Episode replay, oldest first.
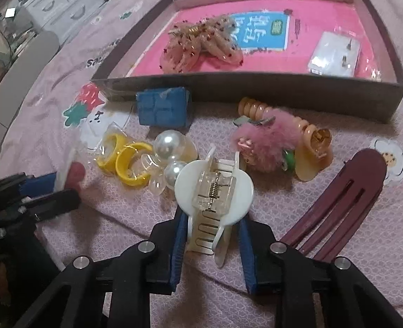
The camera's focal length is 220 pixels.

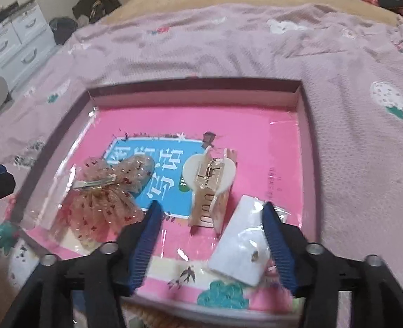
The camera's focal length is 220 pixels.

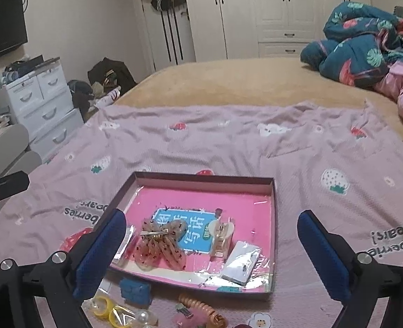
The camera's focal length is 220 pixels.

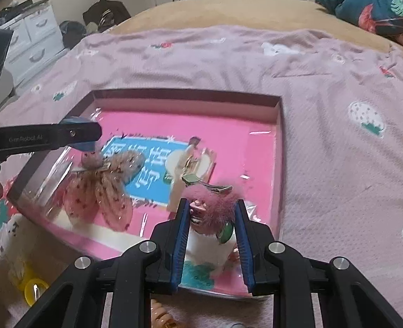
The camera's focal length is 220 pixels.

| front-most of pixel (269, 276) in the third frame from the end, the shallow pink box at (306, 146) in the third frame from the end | pixel (269, 276) in the third frame from the end |
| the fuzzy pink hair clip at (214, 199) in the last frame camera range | 11.8 cm |
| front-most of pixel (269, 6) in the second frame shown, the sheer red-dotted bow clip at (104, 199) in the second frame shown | the sheer red-dotted bow clip at (104, 199) in the second frame shown |
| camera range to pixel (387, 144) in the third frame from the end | 16.4 cm |
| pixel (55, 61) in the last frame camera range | 114.7 cm |
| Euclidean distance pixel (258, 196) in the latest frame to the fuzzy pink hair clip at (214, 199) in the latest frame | 9.8 cm |
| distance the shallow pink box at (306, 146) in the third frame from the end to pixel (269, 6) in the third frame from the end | 43.9 cm |
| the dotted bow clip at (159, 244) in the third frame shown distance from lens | 32.6 cm |
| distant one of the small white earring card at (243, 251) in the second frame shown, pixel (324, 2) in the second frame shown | pixel (324, 2) in the second frame shown |
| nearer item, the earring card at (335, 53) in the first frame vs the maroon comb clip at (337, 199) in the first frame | the maroon comb clip |
